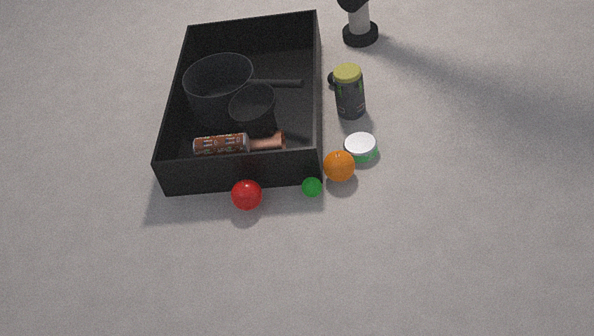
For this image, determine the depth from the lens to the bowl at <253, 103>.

1.57 metres.

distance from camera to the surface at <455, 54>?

1.74 metres.

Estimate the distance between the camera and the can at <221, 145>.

1.46 metres.

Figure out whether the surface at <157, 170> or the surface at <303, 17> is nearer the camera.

The surface at <157, 170>.

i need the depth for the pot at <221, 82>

1.78 metres.

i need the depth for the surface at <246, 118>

1.55 metres.

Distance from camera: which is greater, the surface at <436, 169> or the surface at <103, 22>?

The surface at <103, 22>.

